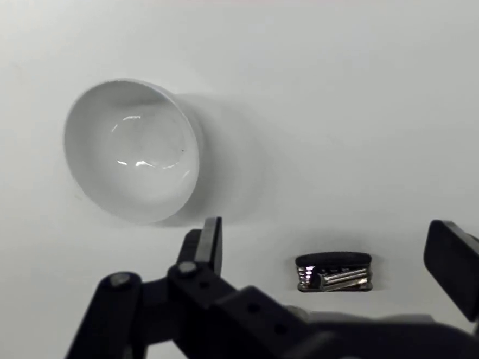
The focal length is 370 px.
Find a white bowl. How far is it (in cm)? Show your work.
Position in the image: (131, 133)
Edges: (83, 190), (182, 111)
Span in pixels = sqrt((182 - 83)**2 + (190 - 111)**2) = 127 px
Real span ~ 14.3 cm
Distance from the camera = focal length * real span / span in pixels = 370 * 14.3 / 127 = 41.7 cm
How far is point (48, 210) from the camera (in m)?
0.534
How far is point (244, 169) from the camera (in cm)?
44.8
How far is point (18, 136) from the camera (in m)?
0.504
